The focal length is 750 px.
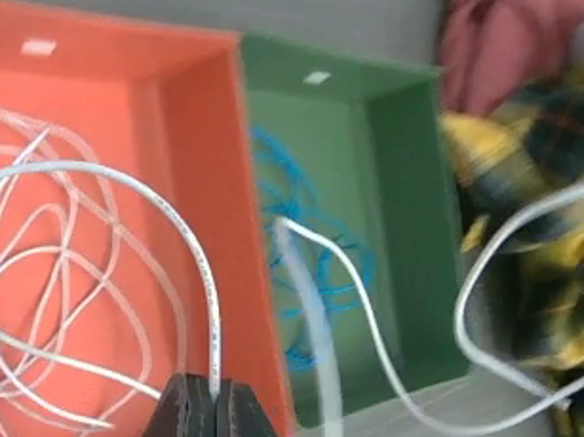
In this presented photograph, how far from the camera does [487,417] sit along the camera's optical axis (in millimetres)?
603

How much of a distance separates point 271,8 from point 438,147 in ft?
0.458

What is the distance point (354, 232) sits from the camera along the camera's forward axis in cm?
51.0

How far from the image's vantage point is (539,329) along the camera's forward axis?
0.599m

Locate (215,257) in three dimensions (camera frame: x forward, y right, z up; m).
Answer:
(0.375, -0.039, -0.020)

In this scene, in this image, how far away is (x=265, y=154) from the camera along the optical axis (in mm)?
453

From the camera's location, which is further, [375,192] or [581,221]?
[375,192]

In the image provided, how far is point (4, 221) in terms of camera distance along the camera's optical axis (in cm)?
31.9

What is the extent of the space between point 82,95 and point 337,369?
23.0 cm

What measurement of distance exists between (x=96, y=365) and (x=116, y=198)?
84 millimetres

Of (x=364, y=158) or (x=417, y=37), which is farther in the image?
(x=417, y=37)

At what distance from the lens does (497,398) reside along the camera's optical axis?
2.029 feet

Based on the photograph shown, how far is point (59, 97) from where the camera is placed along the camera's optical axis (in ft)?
1.161

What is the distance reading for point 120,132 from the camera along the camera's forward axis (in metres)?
0.379

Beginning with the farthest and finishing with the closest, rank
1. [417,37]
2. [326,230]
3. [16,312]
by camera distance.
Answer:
[417,37] → [326,230] → [16,312]

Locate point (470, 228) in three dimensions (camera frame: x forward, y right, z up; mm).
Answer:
(560, 129, -9)

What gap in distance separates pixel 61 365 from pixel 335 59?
224 millimetres
